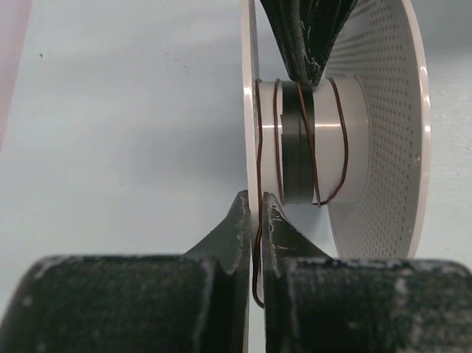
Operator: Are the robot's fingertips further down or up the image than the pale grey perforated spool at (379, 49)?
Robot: Down
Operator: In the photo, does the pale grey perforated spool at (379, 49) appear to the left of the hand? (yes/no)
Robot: No
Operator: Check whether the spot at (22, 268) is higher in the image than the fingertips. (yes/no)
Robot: No
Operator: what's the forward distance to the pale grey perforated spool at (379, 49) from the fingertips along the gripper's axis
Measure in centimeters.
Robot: 6.8
